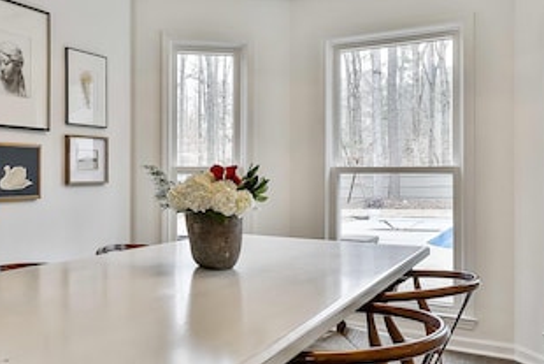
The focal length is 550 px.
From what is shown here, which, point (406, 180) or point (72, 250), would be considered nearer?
point (72, 250)

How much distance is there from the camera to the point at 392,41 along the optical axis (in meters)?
4.23

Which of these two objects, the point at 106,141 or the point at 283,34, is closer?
the point at 106,141

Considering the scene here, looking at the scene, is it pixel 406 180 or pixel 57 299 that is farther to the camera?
pixel 406 180

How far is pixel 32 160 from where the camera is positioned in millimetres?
3102

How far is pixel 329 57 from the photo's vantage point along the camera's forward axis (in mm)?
4359

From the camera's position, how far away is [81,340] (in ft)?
3.53

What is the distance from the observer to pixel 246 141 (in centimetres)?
431

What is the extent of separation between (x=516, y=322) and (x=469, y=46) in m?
1.83

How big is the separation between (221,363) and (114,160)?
3057 mm

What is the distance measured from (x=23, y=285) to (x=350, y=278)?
1052 mm

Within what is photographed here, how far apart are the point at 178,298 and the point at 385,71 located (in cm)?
316

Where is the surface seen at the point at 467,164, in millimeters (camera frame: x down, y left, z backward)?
(-120, -1283, -4022)

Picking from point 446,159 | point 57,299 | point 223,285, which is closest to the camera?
point 57,299

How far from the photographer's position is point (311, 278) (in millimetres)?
1885

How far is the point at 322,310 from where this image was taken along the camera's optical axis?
144 centimetres

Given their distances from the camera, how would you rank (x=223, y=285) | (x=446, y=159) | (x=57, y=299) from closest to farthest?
(x=57, y=299)
(x=223, y=285)
(x=446, y=159)

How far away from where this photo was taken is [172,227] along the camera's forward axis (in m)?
4.05

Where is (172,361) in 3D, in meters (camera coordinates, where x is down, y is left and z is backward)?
(0.32, 0.18, -0.99)

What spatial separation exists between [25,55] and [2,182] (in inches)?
29.8

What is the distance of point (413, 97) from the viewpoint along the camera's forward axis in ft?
13.8

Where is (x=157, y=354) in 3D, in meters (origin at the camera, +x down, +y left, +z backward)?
(0.32, 0.22, -1.02)

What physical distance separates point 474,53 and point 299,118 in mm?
1263
